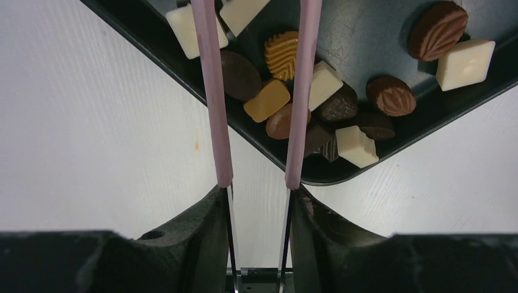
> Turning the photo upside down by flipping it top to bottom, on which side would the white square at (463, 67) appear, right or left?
right
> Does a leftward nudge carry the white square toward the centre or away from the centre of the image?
toward the centre
